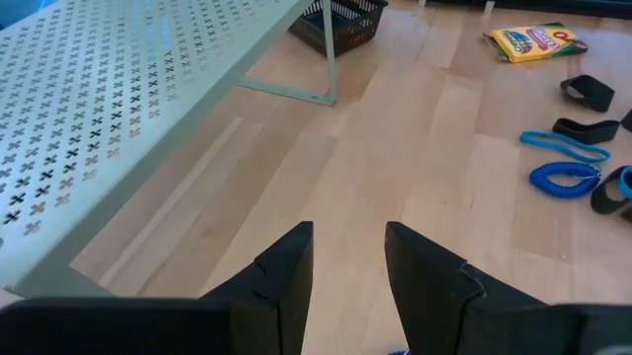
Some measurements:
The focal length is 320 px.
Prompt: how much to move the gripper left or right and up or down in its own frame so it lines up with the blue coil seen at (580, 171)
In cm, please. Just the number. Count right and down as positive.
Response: [24.2, 4.1]

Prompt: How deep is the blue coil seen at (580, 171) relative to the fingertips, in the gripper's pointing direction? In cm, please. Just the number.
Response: 19.6

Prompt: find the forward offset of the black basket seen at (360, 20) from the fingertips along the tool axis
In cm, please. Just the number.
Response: 40.5

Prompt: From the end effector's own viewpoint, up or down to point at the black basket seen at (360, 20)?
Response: up

